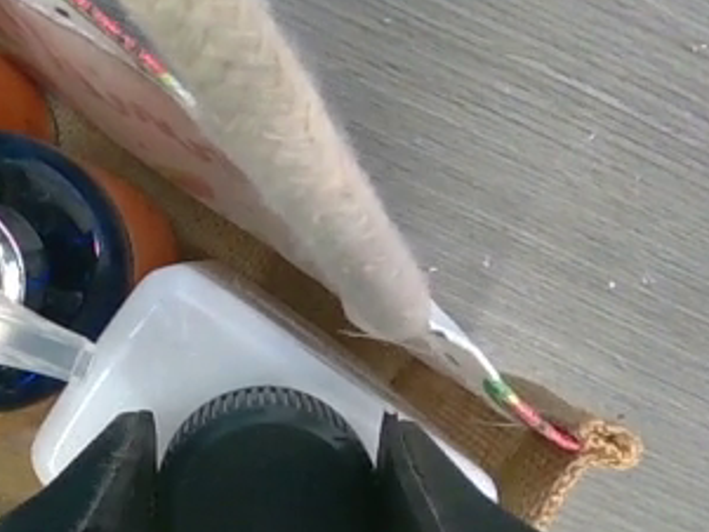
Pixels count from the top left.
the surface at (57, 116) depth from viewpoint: 28.6 centimeters
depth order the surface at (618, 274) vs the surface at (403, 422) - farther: The surface at (618, 274)
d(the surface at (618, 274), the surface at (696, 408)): 5.5 centimeters
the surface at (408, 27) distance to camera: 31.6 centimeters
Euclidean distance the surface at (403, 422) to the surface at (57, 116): 19.0 centimeters
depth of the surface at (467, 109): 31.9 centimeters
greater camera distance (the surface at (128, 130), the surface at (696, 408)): The surface at (696, 408)
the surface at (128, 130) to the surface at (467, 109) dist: 12.0 centimeters
